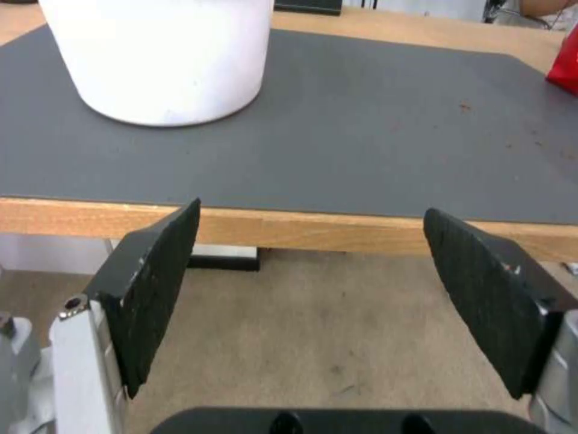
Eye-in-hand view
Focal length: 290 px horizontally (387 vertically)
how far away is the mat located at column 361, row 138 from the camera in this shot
Approximately 287 millimeters
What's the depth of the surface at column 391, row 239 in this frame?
Approximately 223 millimeters
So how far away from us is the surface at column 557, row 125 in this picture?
Approximately 347 millimeters
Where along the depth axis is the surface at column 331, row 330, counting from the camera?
Approximately 1017 millimeters
